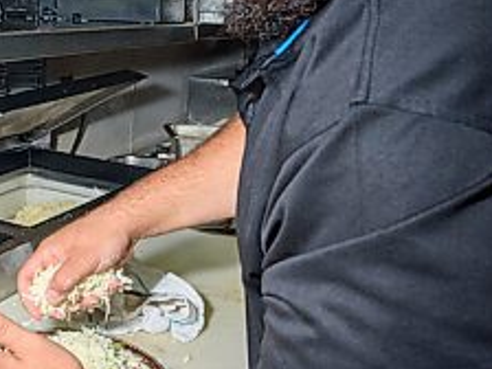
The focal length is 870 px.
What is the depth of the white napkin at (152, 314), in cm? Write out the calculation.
Edges: (107, 316), (206, 316)
Real size ≈ 18.0 cm
Apparent size = 206 − 107 = 99 px
Distance = focal length × real size ÷ apparent size = 870 × 18.0 ÷ 99 = 158.2 cm
